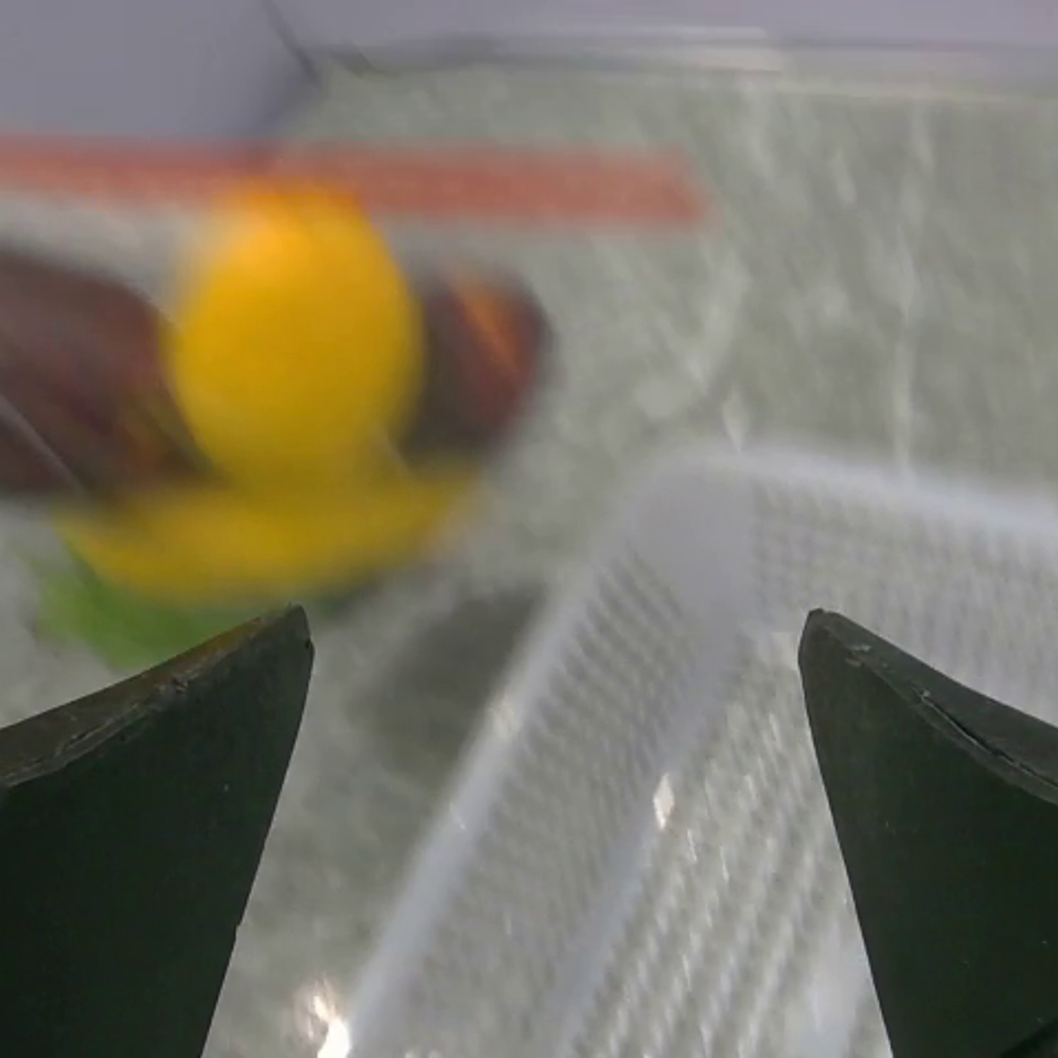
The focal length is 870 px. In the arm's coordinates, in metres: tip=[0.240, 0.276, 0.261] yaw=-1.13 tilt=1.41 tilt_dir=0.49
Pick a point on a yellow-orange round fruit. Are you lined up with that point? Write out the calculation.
Yellow-orange round fruit: pixel (292, 351)
Where the gripper would land if lowered vertically: (753, 870)
Gap right in the picture: about -0.091 m
Gap up in the picture: about 0.109 m
Picture right, in the arm's axes = (cos(yaw), sin(yaw)) = (cos(-1.13), sin(-1.13)) = (0.427, -0.904)
Picture up, in the arm's axes = (-sin(yaw), cos(yaw)) = (0.904, 0.427)
Move = gap right * picture right + gap up * picture up = -0.091 * (0.427, -0.904) + 0.109 * (0.904, 0.427) = (0.060, 0.129) m
Goal = tip + move = (0.240, 0.276) + (0.060, 0.129) = (0.300, 0.405) m
Distance to move = sqrt(0.060^2 + 0.129^2) = 0.142 m
Lined up (within 0.02 m)? 0.142 >= 0.02, so no
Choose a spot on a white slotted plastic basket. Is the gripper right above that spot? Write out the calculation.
White slotted plastic basket: pixel (624, 893)
Where the gripper would land if lowered vertically: (753, 870)
Gap right in the picture: about -0.056 m
Gap up in the picture: about -0.008 m
Picture right, in the arm's axes = (cos(yaw), sin(yaw)) = (cos(-1.13), sin(-1.13)) = (0.427, -0.904)
Picture up, in the arm's axes = (-sin(yaw), cos(yaw)) = (0.904, 0.427)
Move = gap right * picture right + gap up * picture up = -0.056 * (0.427, -0.904) + (-0.008) * (0.904, 0.427) = (-0.031, 0.047) m
Goal = tip + move = (0.240, 0.276) + (-0.031, 0.047) = (0.209, 0.323) m
Distance to move = sqrt((-0.031)^2 + 0.047^2) = 0.056 m
Lined up (within 0.02 m)? 0.056 >= 0.02, so no
